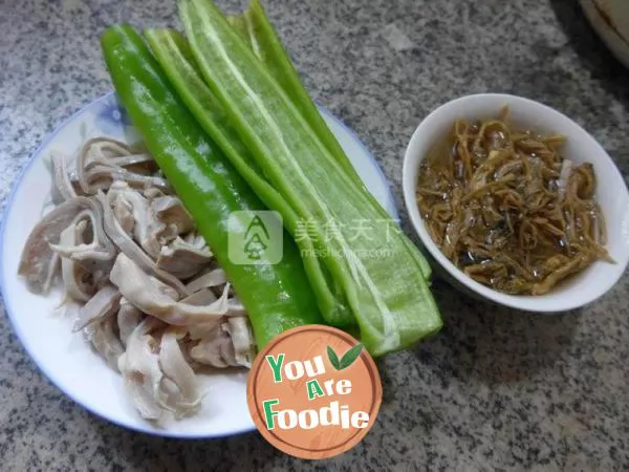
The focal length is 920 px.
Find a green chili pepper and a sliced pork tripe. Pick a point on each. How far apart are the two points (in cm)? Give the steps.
Green chili pepper: pixel (208, 186), depth ≈ 46.5 cm
Sliced pork tripe: pixel (161, 300), depth ≈ 43.6 cm
Difference across the image ≈ 5.8 cm
Depth difference = 46.5 − 43.6 = 2.9 cm
Total distance = √(difference across the image² + depth difference²) = √(5.8² + 2.9²) = 6.5 cm
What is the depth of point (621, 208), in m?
0.490
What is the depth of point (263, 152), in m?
0.465
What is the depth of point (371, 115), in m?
0.590
